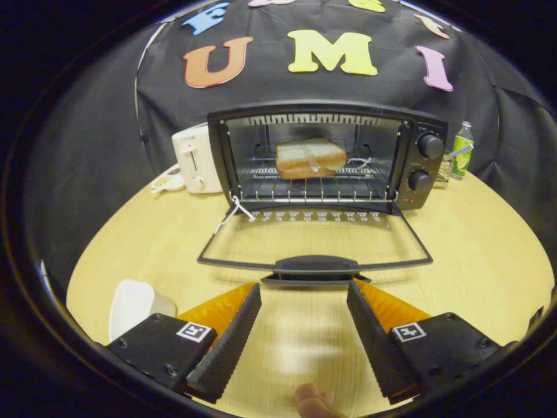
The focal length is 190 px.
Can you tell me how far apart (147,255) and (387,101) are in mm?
850

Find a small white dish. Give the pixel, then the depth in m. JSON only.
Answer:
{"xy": [167, 183], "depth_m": 0.484}

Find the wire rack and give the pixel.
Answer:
[313, 188]

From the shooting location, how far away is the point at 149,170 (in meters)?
0.77

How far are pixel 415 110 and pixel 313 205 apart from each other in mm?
657

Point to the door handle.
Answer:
(315, 266)

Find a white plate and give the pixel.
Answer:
(133, 305)

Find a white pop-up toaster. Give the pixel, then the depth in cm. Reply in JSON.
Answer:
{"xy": [195, 159], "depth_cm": 33.5}

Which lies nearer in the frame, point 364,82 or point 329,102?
point 329,102

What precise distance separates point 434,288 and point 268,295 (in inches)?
8.06

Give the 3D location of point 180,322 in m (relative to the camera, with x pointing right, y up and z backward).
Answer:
(-0.054, -0.065, -0.072)

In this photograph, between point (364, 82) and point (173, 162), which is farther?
point (173, 162)

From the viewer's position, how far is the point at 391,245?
9.03 inches

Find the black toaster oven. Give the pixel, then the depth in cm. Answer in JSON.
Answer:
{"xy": [423, 162], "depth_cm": 20.1}

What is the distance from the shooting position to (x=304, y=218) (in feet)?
1.00

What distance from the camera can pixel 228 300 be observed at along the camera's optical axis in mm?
115

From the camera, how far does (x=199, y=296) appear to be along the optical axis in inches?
7.64

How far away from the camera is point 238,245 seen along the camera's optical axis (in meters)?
0.27

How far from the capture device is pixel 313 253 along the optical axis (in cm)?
23.9

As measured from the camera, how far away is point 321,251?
0.24m

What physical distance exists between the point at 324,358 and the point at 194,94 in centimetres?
91.1

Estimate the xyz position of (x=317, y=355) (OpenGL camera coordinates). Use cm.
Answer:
(2.9, -15.5, -12.1)
